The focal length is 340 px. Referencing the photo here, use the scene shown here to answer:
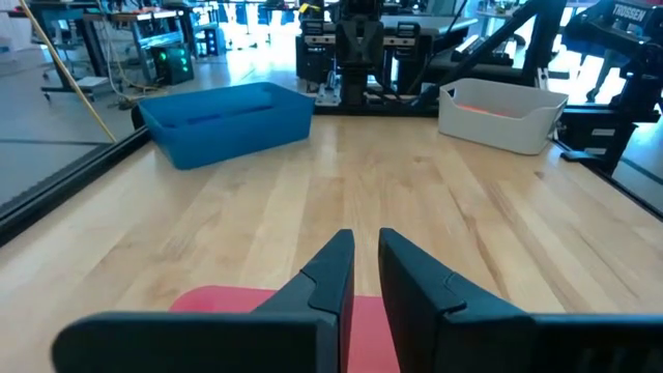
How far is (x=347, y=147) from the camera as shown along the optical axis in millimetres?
570

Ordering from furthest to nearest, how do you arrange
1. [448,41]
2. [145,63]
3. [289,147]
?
1. [145,63]
2. [448,41]
3. [289,147]

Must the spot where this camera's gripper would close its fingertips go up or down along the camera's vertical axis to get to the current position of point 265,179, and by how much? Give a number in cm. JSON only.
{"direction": "up", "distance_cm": 3.3}

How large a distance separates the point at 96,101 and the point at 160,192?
4228 millimetres

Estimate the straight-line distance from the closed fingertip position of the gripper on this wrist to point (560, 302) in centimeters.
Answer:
25.9

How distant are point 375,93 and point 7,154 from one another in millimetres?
3089

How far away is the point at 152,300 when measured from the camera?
0.278 meters

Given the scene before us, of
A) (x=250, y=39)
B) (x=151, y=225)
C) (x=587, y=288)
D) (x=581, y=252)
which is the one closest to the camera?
(x=587, y=288)

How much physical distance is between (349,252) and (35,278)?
353 mm

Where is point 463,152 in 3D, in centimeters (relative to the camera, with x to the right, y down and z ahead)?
(21.4, -6.1, 55.4)

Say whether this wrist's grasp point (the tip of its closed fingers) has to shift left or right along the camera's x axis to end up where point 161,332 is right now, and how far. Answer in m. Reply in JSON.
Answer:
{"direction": "left", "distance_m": 0.028}

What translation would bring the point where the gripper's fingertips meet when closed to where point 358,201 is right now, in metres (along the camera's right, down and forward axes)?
(0.021, -0.004, 0.312)

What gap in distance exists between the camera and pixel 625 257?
1.086ft

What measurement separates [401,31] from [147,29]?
17.177ft

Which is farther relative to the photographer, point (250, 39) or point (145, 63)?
point (250, 39)

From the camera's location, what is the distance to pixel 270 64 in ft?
15.997

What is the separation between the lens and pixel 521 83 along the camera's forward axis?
687 millimetres

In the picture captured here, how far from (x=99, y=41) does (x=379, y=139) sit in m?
4.928

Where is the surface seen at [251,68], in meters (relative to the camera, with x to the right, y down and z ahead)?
(-1.192, -1.735, 4.802)

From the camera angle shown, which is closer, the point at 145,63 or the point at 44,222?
the point at 44,222

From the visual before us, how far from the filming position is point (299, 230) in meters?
0.367

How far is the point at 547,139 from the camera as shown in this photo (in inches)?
21.54

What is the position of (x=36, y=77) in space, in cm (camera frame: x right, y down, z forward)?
(-392.6, -148.6, 438.0)

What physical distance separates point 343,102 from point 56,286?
1.885 ft

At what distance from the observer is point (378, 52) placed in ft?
1.693

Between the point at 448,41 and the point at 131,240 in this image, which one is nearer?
the point at 131,240

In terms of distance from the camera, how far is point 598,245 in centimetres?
34.7
